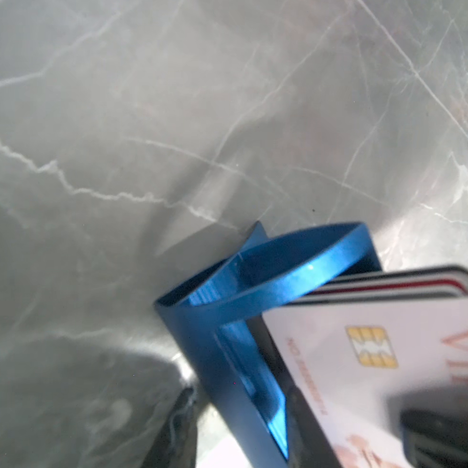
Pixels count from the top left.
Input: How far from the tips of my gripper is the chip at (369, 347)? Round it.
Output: 0.04 metres
